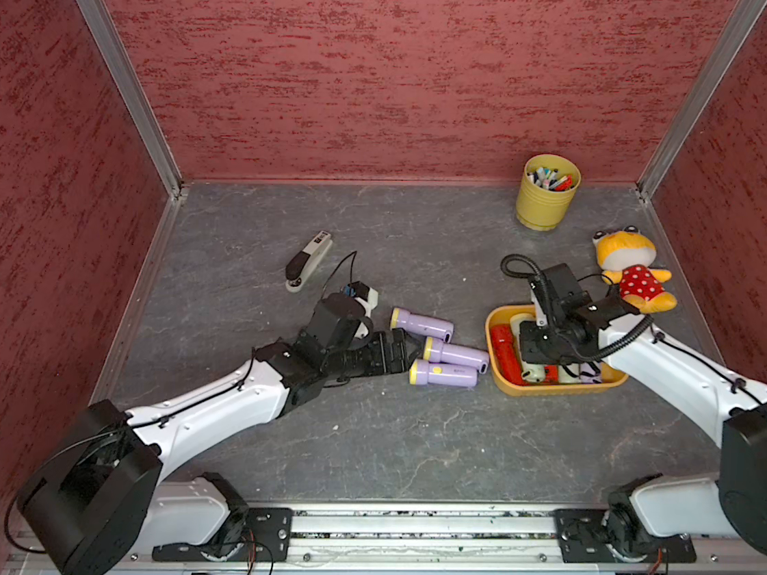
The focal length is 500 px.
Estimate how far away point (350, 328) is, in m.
0.670
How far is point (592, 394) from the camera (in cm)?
89.2
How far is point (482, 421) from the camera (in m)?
0.872
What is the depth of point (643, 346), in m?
0.564
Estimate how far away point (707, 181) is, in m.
1.045
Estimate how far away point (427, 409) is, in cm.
88.2
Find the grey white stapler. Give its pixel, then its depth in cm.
(318, 248), 105.9 cm
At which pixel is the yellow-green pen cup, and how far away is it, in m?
(548, 185), 1.056 m
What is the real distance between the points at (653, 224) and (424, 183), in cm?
57.8
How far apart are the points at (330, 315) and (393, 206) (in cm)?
57.8
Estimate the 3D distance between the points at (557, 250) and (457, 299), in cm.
26.7
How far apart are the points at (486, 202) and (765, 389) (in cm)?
77.3
